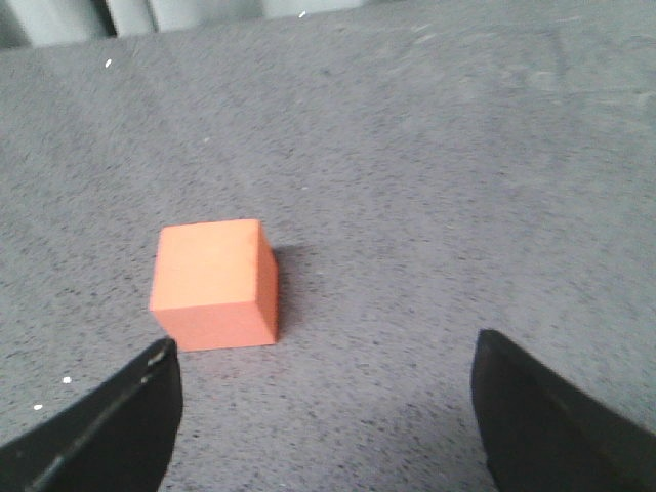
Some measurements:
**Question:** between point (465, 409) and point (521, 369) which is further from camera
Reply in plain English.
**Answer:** Of the two, point (465, 409) and point (521, 369), the farther is point (465, 409).

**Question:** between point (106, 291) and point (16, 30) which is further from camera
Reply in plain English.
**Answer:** Of the two, point (106, 291) and point (16, 30), the farther is point (16, 30).

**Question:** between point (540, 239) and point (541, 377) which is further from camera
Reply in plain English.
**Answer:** Of the two, point (540, 239) and point (541, 377), the farther is point (540, 239).

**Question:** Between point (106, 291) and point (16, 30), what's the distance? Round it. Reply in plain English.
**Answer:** The 3D distance between point (106, 291) and point (16, 30) comes to 0.40m.

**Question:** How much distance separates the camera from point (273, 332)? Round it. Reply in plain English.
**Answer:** Point (273, 332) appears at a camera distance of 0.32m.

